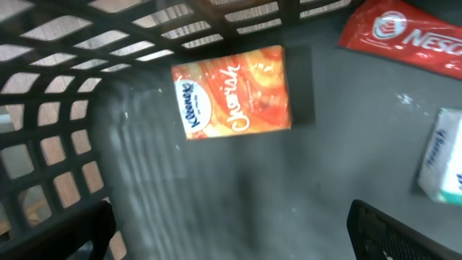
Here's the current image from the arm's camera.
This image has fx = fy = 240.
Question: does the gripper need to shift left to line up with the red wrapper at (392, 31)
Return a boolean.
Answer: False

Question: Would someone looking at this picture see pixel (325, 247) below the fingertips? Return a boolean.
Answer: True.

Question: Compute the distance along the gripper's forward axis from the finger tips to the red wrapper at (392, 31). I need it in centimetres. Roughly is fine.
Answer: 7 centimetres.

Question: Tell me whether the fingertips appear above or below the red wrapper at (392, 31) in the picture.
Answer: Below.

